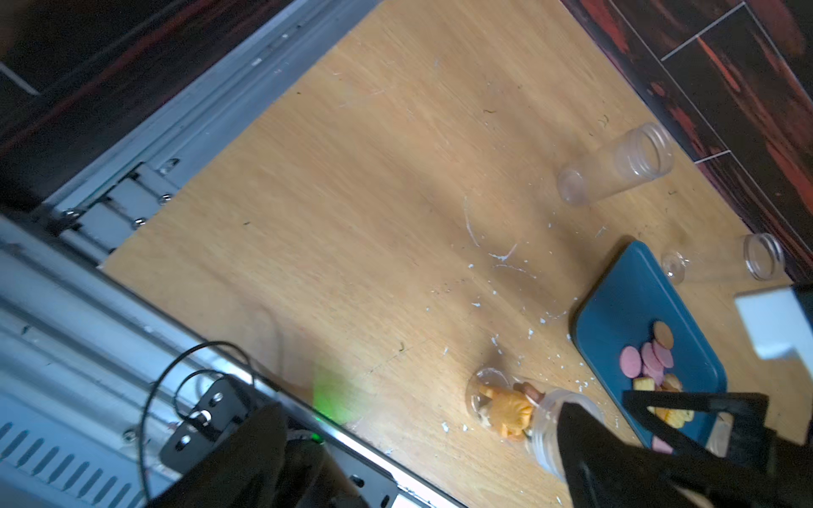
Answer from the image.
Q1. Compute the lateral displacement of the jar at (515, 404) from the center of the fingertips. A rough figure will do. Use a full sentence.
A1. The side-to-side move that centers the gripper on the jar at (515, 404) is 9 cm to the right.

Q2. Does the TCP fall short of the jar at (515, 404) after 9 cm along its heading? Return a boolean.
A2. True

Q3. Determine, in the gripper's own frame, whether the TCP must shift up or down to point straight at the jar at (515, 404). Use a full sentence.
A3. For pointing at the jar at (515, 404), the required vertical shift in the gripper frame is down.

